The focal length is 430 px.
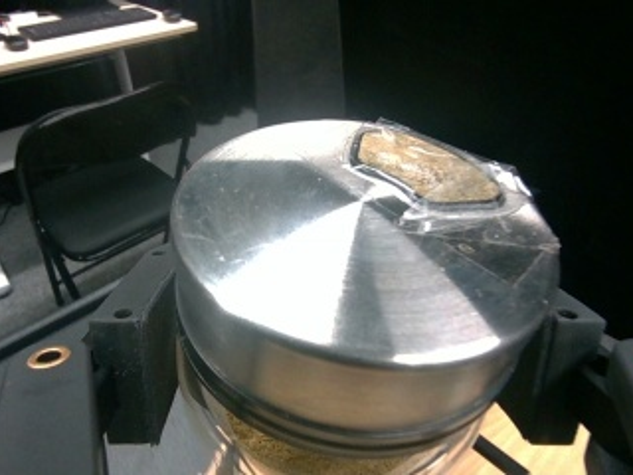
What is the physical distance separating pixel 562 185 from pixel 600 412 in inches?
45.01

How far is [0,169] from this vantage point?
1.56 meters

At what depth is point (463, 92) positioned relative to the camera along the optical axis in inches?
44.52

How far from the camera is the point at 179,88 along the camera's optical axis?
0.97m

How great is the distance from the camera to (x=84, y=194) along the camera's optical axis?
1.11 m

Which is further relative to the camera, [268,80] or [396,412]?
[268,80]

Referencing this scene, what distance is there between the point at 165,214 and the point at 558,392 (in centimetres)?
108.9

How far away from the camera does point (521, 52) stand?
100.0cm

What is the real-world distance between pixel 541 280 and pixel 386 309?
2.6cm

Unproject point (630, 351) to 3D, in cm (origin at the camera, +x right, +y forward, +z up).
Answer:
(5.0, 7.2, -1.8)

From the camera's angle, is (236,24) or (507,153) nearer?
(507,153)

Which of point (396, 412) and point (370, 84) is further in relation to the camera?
point (370, 84)

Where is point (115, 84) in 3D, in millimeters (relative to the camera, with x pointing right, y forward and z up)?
(-943, 1943, 720)

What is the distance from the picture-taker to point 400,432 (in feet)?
0.21

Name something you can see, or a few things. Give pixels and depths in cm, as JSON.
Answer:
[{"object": "shiny metal lid", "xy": [329, 248], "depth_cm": 6.5}, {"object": "black chair", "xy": [101, 189], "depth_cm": 114.2}]

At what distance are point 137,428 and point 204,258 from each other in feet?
0.12

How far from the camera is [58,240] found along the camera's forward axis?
3.215 feet

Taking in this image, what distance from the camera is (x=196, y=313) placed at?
0.06 metres
